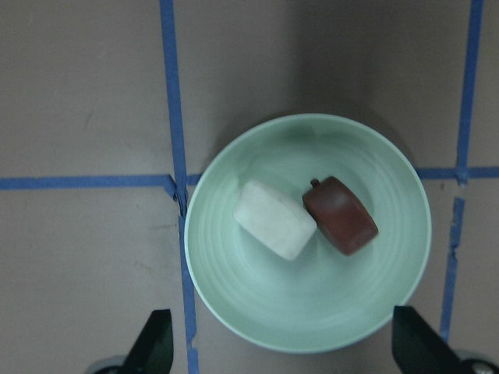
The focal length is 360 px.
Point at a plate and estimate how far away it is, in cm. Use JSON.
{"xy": [320, 301], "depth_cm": 32.6}
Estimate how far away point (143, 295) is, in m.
0.327
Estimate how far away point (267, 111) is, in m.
0.291
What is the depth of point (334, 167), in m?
0.299
